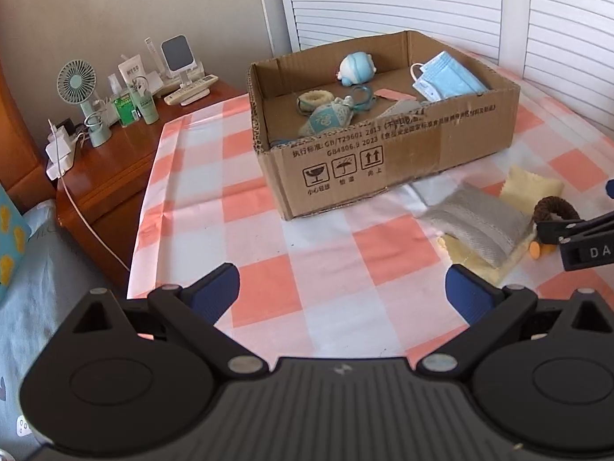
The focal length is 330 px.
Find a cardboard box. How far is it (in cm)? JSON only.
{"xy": [390, 156], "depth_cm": 27.9}
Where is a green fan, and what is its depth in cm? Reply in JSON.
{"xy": [78, 81], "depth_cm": 53.6}
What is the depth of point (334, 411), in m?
0.046
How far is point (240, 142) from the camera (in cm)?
41.0
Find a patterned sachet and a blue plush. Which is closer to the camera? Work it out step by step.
Patterned sachet: pixel (326, 119), depth ≈ 34.2 cm
Blue plush: pixel (357, 68), depth ≈ 43.2 cm
Depths: 34.2 < 43.2
Closer: patterned sachet
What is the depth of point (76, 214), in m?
0.461
